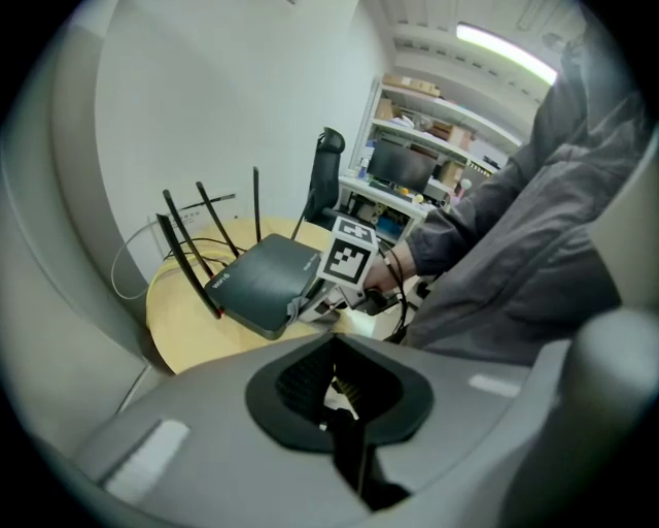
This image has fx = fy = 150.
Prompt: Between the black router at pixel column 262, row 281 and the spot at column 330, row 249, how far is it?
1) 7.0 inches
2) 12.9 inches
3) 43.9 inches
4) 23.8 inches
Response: 1) 7.0 inches

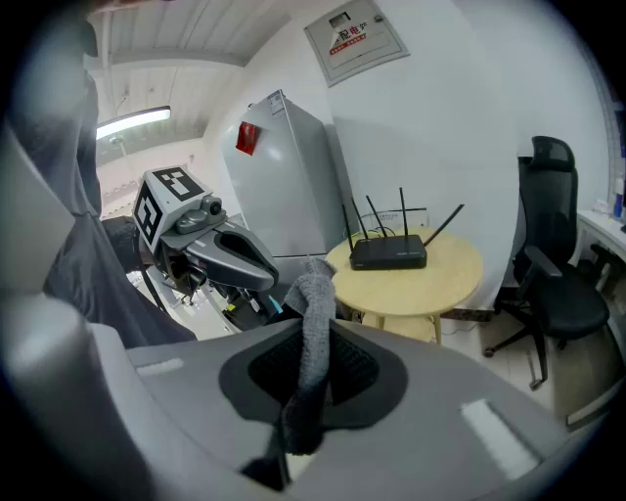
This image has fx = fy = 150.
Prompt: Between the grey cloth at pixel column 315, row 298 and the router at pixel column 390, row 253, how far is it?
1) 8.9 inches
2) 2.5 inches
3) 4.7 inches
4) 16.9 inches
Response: 4) 16.9 inches

